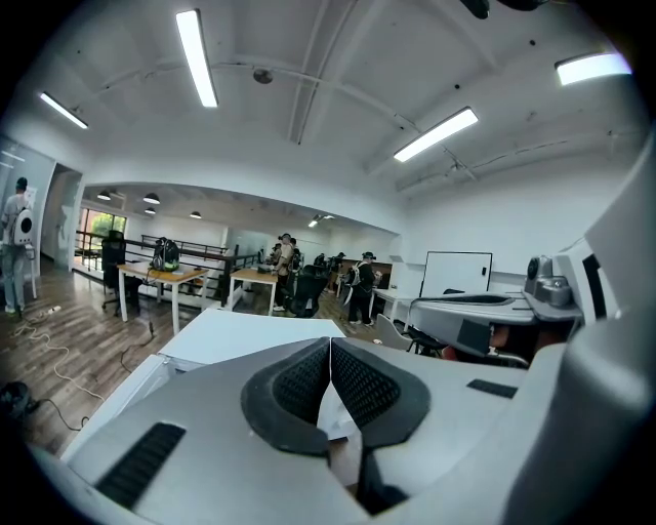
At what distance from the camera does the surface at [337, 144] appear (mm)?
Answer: 2427 mm.
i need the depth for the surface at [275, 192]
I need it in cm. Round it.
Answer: 243 cm.
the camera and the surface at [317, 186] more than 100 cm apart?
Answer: Yes.
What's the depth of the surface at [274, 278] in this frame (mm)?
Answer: 2648 mm.
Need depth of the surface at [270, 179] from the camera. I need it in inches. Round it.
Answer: 94 in.
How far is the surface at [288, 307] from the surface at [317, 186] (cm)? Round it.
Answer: 214 cm.
